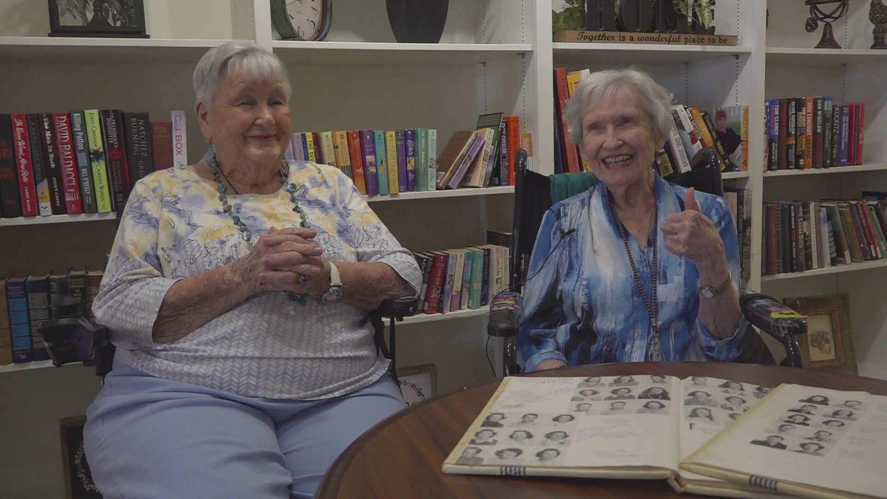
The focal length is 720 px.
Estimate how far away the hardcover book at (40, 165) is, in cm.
198.7
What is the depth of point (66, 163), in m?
2.016
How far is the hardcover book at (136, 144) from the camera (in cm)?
207.6
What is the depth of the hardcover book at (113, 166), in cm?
205.7
